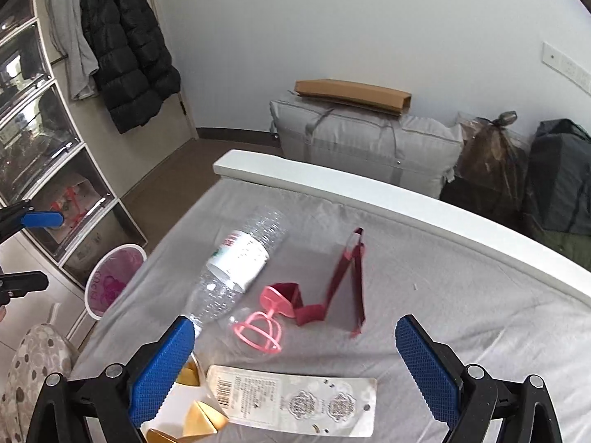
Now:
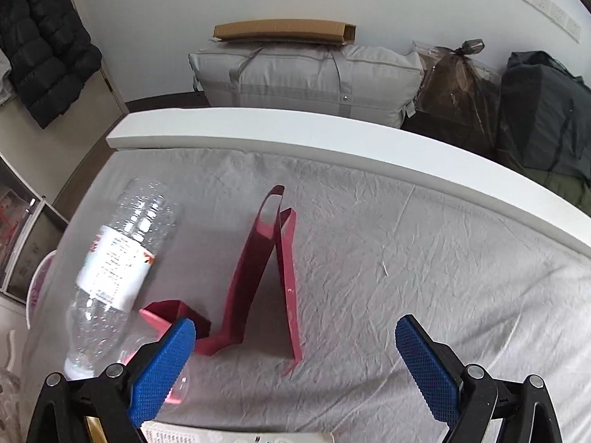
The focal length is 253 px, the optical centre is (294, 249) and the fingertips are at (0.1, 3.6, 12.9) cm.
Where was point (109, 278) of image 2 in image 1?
[240, 265]
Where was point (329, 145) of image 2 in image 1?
[389, 206]
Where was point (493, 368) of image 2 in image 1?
[485, 363]
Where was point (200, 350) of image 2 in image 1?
[295, 321]
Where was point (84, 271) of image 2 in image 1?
[218, 257]
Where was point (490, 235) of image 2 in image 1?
[489, 274]
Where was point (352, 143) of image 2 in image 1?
[403, 207]
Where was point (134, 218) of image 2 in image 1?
[261, 231]
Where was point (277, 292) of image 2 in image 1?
[348, 292]
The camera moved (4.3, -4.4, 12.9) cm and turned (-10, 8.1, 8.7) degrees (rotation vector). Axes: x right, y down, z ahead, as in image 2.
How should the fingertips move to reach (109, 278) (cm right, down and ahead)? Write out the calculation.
Same point in image 1: (240, 265)
Lens distortion: too large to triangulate
Estimated depth ≈ 16.4 cm
Right of the camera ≈ -15.1 cm
Down from the camera ≈ 2.3 cm
Offset = (right, down, depth) - fingertips = (-15.1, 2.3, 16.4) - (0.1, 3.6, 12.9) = (-15.2, -1.3, 3.5) cm
Would the fingertips close on that exact spot? no
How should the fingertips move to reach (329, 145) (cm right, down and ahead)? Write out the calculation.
Same point in image 1: (389, 206)
Lens distortion: too large to triangulate
Estimated depth ≈ 23.6 cm
Right of the camera ≈ 3.5 cm
Down from the camera ≈ -10.4 cm
Offset = (right, down, depth) - fingertips = (3.5, -10.4, 23.6) - (0.1, 3.6, 12.9) = (3.4, -14.0, 10.7) cm
Would the fingertips close on that exact spot? no
